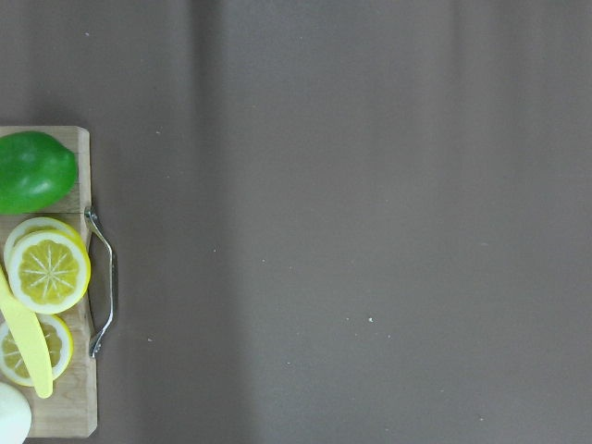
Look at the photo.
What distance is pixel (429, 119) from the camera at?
Approx. 332 millimeters.
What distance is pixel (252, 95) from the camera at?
Approx. 330 millimeters.
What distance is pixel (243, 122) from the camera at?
Approx. 332 millimeters.
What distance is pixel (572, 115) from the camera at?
Approx. 333 millimeters.
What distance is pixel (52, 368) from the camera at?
Approx. 319 millimeters.
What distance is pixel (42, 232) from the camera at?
Approx. 304 millimeters.
